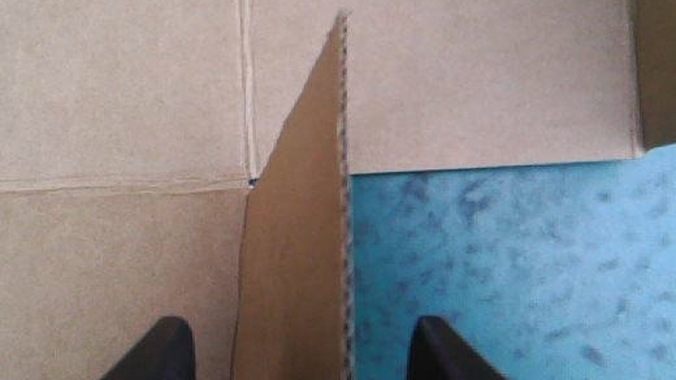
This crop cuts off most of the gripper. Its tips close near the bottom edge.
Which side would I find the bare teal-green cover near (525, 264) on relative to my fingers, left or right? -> Right
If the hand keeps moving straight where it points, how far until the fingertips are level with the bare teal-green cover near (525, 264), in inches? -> Approx. 1.9 in
